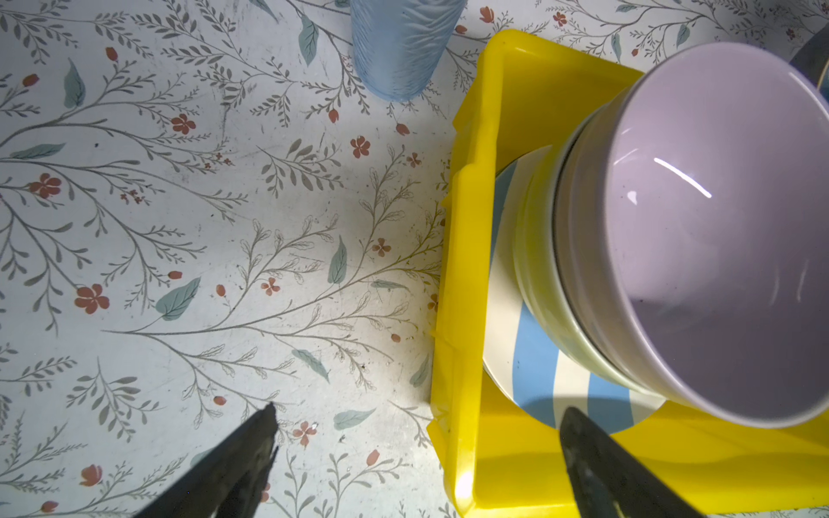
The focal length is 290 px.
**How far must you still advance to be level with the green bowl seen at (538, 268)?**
6.7 centimetres

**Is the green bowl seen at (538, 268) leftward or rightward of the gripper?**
right

